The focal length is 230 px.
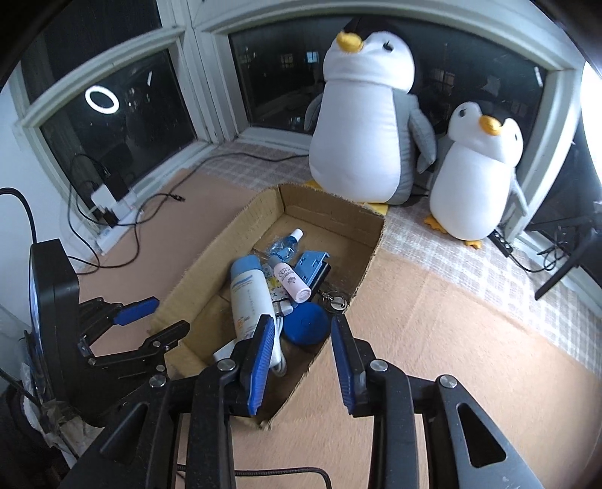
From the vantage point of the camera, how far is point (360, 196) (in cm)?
33.7

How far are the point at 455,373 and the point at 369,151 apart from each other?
302 mm

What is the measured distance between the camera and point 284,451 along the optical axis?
18.2 centimetres

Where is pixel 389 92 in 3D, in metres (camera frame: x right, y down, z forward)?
(0.109, -0.211, 0.219)

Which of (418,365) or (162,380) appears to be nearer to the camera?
(162,380)

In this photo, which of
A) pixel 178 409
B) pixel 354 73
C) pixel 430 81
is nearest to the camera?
pixel 178 409

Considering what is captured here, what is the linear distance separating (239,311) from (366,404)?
0.193 m

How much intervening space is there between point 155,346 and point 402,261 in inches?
11.93

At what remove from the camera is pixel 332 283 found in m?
0.284

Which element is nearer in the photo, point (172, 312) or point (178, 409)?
point (178, 409)

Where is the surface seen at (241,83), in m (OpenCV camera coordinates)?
(-0.158, -0.461, 0.456)

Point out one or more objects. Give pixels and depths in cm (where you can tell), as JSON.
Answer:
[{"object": "grey cap", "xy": [274, 261], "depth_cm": 28.4}, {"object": "blue plastic bracket", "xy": [310, 263], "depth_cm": 27.9}, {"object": "key ring", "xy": [333, 299]}]

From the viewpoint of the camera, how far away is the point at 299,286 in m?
0.240

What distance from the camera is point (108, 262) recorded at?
360 millimetres

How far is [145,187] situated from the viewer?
464 millimetres

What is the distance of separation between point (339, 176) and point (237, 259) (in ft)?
0.614

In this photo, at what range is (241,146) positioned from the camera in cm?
54.0

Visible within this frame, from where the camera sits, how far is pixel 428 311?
25.4cm
